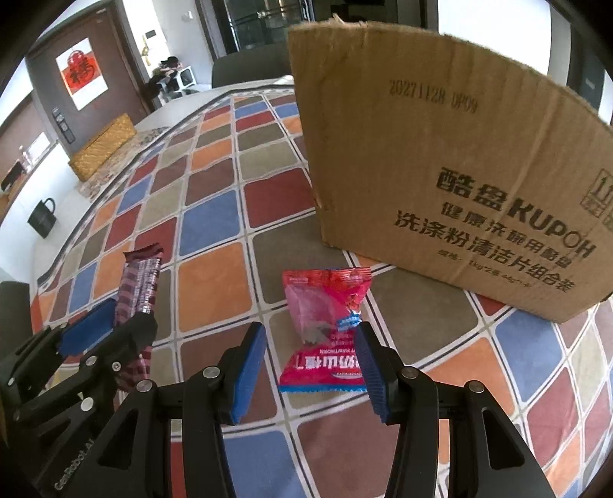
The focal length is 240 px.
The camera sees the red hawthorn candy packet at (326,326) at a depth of 12.7cm.
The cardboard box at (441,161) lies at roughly 7.9cm from the camera.
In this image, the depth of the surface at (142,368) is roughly 10.2cm.
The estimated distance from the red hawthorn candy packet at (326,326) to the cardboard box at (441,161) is 10.0cm.
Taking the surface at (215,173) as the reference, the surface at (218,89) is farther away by 33.1cm.
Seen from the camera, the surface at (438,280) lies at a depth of 15.0cm.
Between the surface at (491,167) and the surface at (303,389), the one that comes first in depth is the surface at (491,167).
